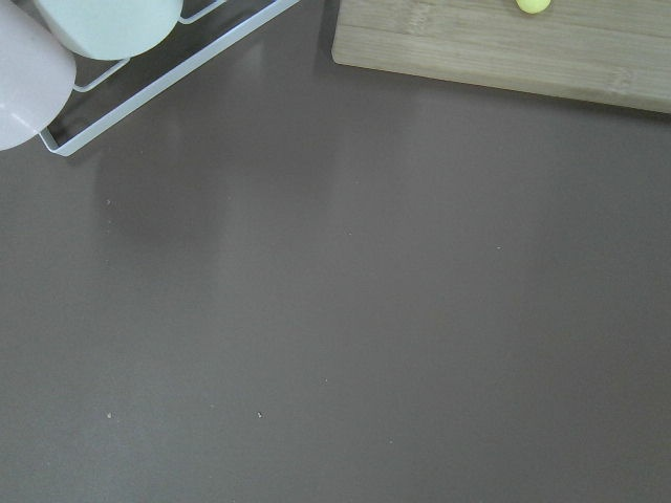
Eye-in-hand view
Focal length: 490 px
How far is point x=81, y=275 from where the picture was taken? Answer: Looking through the camera, point x=81, y=275 is about 354 millimeters away.
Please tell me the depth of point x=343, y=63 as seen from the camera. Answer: Point x=343, y=63 lies at roughly 333 millimeters from the camera.
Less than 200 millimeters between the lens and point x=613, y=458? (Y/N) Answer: N.
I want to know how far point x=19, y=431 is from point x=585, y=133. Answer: The real-world distance between point x=19, y=431 and point x=585, y=133 is approximately 453 millimeters.
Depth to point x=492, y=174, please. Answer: Point x=492, y=174 appears at a camera distance of 331 millimeters.
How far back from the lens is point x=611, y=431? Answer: From the look of it, point x=611, y=431 is 323 millimeters from the camera.
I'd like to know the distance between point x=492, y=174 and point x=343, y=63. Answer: The Euclidean distance from point x=492, y=174 to point x=343, y=63 measures 127 millimeters.
